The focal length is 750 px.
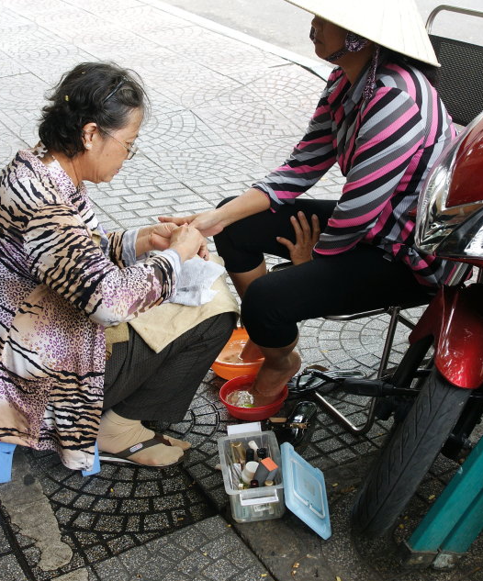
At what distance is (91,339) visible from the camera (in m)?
2.32

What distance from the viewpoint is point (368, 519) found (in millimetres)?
2167

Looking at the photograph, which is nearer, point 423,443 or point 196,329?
point 423,443

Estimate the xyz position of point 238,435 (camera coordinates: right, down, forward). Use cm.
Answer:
(-1, 50, 256)

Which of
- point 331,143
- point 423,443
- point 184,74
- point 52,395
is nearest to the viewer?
point 423,443

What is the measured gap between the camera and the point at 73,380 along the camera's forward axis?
2.38 m

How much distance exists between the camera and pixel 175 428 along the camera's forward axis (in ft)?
9.38

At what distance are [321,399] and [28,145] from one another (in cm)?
331

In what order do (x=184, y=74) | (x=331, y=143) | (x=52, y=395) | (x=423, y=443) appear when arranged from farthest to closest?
(x=184, y=74) > (x=331, y=143) > (x=52, y=395) > (x=423, y=443)

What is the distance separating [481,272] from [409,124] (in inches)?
21.9

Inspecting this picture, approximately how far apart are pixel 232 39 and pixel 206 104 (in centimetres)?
197

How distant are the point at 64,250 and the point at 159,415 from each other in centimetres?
81

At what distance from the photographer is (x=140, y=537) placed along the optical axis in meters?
2.37

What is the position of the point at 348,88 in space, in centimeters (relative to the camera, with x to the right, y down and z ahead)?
(38, -72, 265)

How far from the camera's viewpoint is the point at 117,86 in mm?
2202

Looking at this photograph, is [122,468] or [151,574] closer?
[151,574]

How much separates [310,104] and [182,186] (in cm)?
184

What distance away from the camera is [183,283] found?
259cm

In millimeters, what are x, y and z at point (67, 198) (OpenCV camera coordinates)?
(-526, -278, 2248)

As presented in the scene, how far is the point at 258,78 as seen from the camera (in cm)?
661

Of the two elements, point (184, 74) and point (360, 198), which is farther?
point (184, 74)

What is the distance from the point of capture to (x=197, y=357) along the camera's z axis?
8.49ft

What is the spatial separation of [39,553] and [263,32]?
7.13 metres
